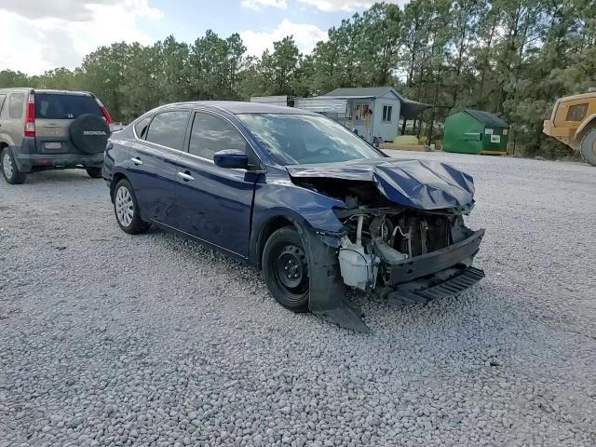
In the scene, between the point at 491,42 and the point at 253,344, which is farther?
the point at 491,42

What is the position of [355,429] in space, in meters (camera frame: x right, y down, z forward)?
(0.30, 1.09, 2.34)

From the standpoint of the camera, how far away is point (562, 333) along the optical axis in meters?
3.45

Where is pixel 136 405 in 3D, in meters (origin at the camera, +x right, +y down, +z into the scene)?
(-0.89, 1.01, 2.47)

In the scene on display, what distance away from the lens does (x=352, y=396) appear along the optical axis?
2.62 metres

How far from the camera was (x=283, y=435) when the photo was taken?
228 cm

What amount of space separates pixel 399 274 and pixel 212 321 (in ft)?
4.83

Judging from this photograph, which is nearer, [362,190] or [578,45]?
[362,190]

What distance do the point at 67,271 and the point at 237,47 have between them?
185 ft

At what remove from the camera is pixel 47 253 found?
4.89m

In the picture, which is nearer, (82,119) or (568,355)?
(568,355)

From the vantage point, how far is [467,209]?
3.72 m

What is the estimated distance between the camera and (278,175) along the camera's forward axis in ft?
12.1

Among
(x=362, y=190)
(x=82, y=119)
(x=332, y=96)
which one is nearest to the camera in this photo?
(x=362, y=190)

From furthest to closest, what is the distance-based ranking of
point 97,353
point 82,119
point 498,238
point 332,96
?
point 332,96, point 82,119, point 498,238, point 97,353

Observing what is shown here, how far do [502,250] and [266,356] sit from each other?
3748mm

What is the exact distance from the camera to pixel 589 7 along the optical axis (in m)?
27.6

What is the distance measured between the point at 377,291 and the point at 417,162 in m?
1.30

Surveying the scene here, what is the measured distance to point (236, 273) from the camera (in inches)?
176

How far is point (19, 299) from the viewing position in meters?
3.72

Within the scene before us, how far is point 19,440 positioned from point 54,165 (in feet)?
24.8

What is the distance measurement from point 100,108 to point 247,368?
820cm

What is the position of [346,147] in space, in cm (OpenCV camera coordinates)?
(50, -77, 453)
